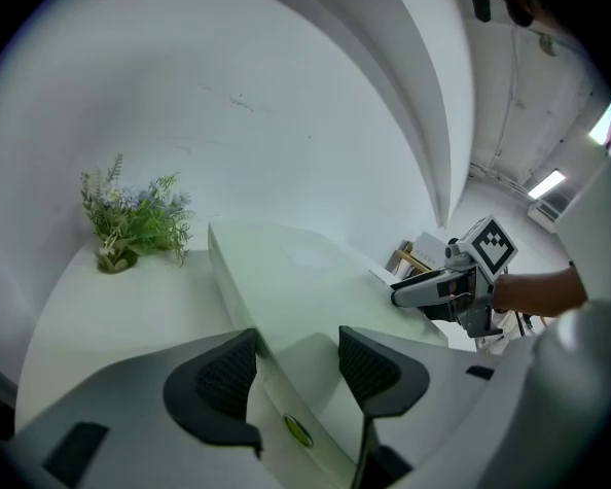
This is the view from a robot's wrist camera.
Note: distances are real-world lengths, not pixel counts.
distance from the spot at (299, 211) to the spot at (280, 163): 14.9 cm
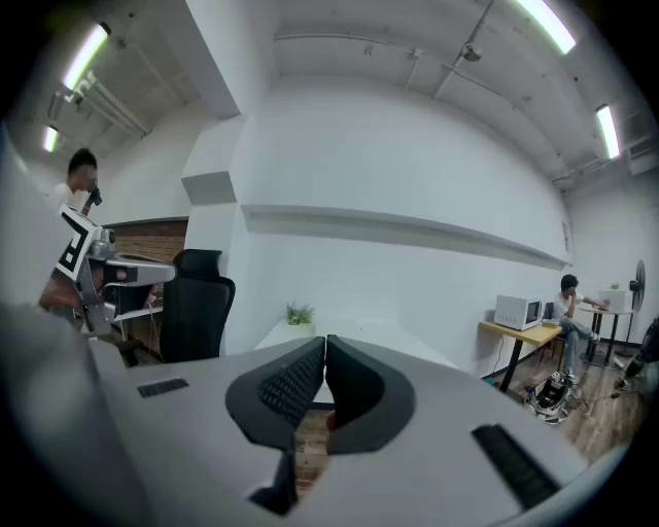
distance from the spot at (271, 184) to the spot at (386, 300): 109.8 cm
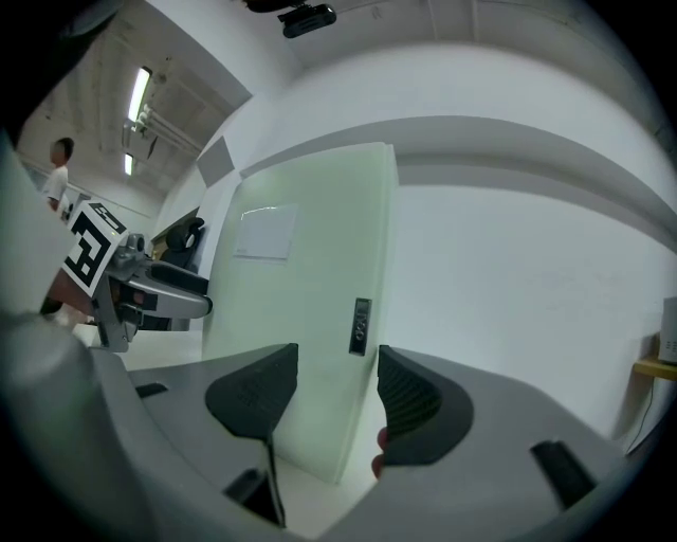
distance from the spot at (427, 216) to the spot at (431, 260): 14.5 cm
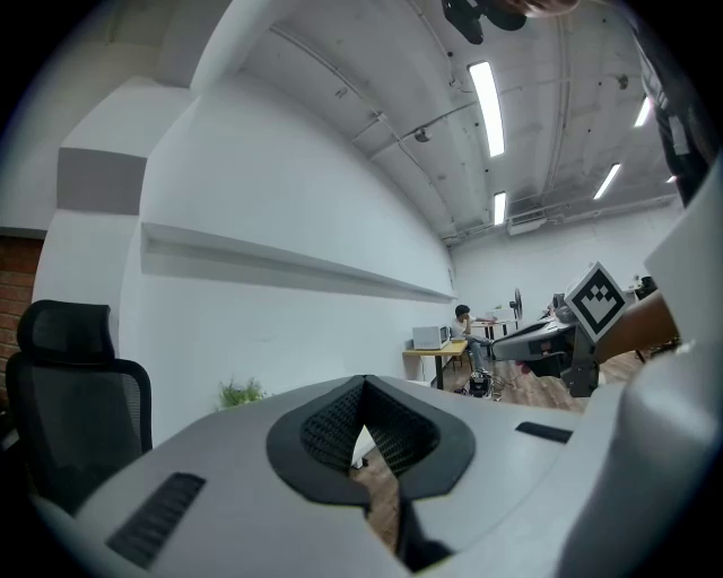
distance from the spot at (488, 260) to the spot at (423, 218): 274.3 cm
